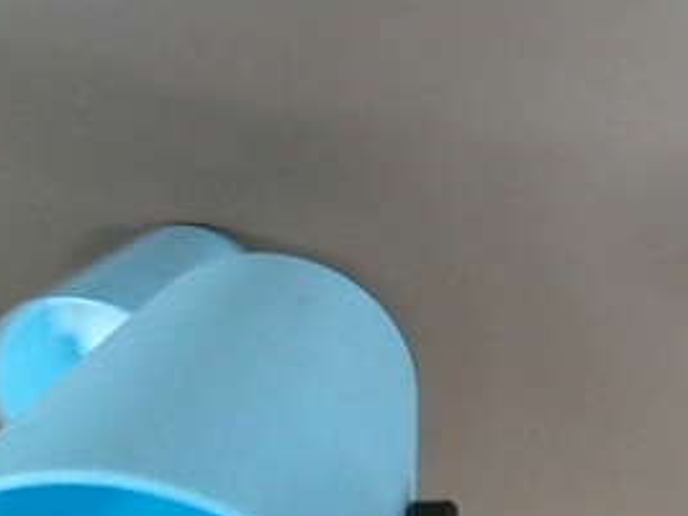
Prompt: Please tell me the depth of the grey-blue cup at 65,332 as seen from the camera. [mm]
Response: 339 mm.

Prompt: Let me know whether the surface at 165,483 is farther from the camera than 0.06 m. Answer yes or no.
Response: Yes.

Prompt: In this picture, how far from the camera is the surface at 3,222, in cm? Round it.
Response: 42 cm.

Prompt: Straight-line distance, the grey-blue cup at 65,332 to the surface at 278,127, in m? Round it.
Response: About 0.10 m.

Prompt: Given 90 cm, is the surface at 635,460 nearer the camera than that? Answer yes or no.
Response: Yes.

